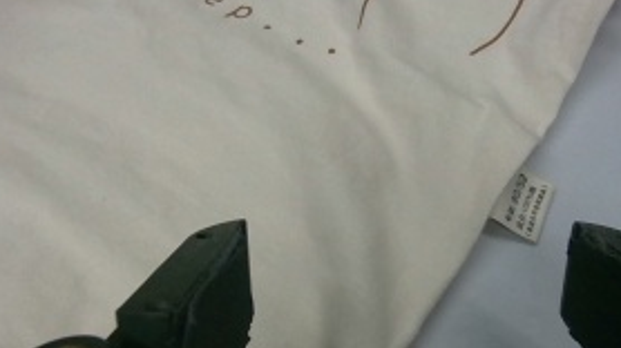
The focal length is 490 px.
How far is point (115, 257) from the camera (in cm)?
14.1
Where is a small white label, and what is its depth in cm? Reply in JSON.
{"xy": [523, 208], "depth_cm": 13.7}
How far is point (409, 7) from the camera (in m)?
0.179
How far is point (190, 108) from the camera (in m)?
0.165
